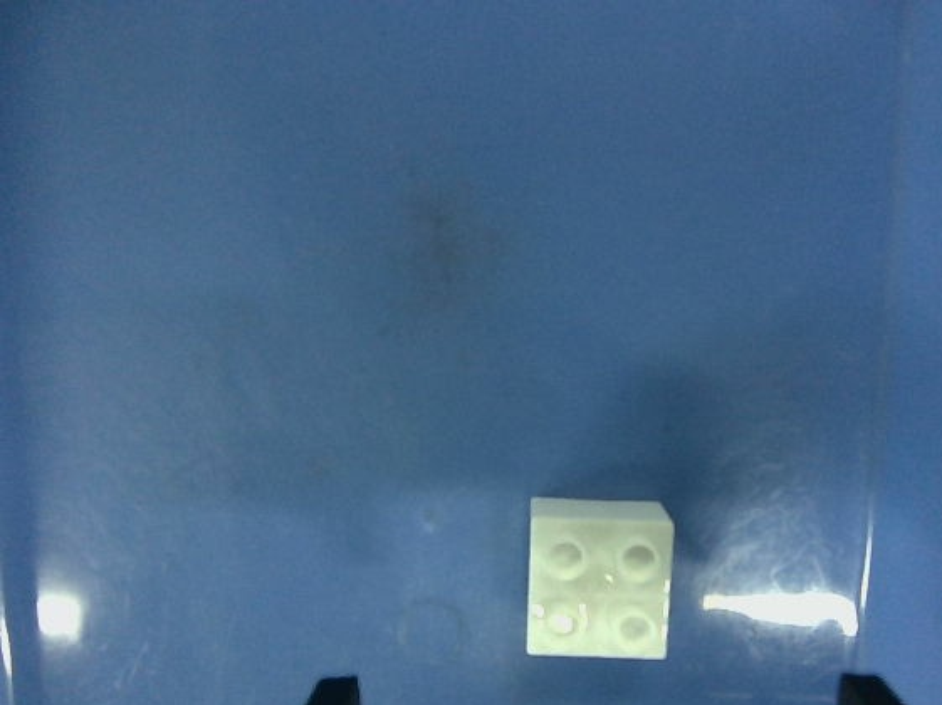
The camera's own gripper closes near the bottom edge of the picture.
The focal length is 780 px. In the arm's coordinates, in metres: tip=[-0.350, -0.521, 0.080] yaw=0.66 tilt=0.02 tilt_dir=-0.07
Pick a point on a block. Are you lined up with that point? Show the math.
Block: at (598, 553)
Spot straight below the gripper: (588, 613)
Offset right in the image ≈ 0.003 m
Offset up in the image ≈ 0.015 m
Image right, in the arm's axes = (cos(yaw), sin(yaw)) = (cos(0.66), sin(0.66)) = (0.790, 0.613)
Image up, in the arm's axes = (-sin(yaw), cos(yaw)) = (-0.613, 0.790)
Move = offset right * image right + offset up * image up = 0.003 * (0.790, 0.613) + 0.015 * (-0.613, 0.790) = (-0.007, 0.014) m
Goal = tip + move = (-0.350, -0.521) + (-0.007, 0.014) = (-0.357, -0.507) m
Length of the move = sqrt((-0.007)^2 + 0.014^2) = 0.016 m
Lined up (within 0.02 m)? 0.016 < 0.02, so yes
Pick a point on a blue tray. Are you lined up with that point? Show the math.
Blue tray: at (366, 276)
Spot straight below the gripper: (588, 613)
Offset right in the image ≈ -0.059 m
Offset up in the image ≈ 0.087 m
Image right, in the arm's axes = (cos(yaw), sin(yaw)) = (cos(0.66), sin(0.66)) = (0.790, 0.613)
Image up, in the arm's axes = (-sin(yaw), cos(yaw)) = (-0.613, 0.790)
Move = offset right * image right + offset up * image up = -0.059 * (0.790, 0.613) + 0.087 * (-0.613, 0.790) = (-0.100, 0.033) m
Goal = tip + move = (-0.350, -0.521) + (-0.100, 0.033) = (-0.450, -0.488) m
Length of the move = sqrt((-0.100)^2 + 0.033^2) = 0.105 m
Lined up (within 0.02 m)? 0.105 >= 0.02, so no
